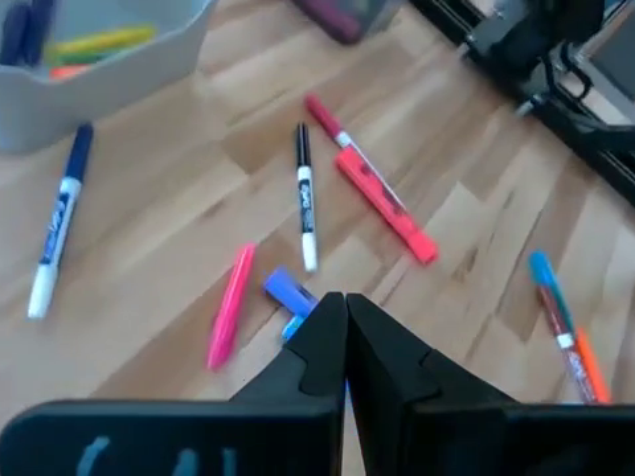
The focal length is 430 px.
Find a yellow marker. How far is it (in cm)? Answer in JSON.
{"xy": [127, 37], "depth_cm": 33.9}
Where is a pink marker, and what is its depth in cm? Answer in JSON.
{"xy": [230, 306], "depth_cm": 27.6}
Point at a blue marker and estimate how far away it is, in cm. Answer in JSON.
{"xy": [74, 173], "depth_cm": 27.4}
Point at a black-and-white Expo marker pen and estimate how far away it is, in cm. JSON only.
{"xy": [303, 154], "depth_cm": 35.8}
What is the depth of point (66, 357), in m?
0.24
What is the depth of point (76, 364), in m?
0.24
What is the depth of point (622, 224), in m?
0.51
